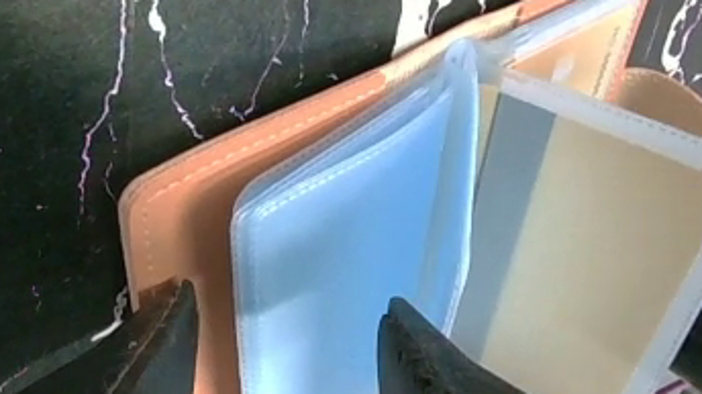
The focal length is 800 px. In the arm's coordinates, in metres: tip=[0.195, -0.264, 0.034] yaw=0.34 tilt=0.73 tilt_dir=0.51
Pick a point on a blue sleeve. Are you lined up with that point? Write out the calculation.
Blue sleeve: at (341, 290)
Going straight down, the gripper lands at: (267, 292)
Error right in the picture ≈ 0.020 m
Error up in the picture ≈ -0.013 m
Picture right, in the arm's axes = (cos(yaw), sin(yaw)) = (cos(0.34), sin(0.34)) = (0.943, 0.333)
Picture up, in the arm's axes = (-sin(yaw), cos(yaw)) = (-0.333, 0.943)
Move = error right * picture right + error up * picture up = 0.020 * (0.943, 0.333) + (-0.013) * (-0.333, 0.943) = (0.023, -0.006) m
Goal = tip + move = (0.195, -0.264) + (0.023, -0.006) = (0.218, -0.270) m
Length of the move = sqrt(0.023^2 + (-0.006)^2) = 0.024 m
Lined up (within 0.02 m)? 0.024 >= 0.02, so no
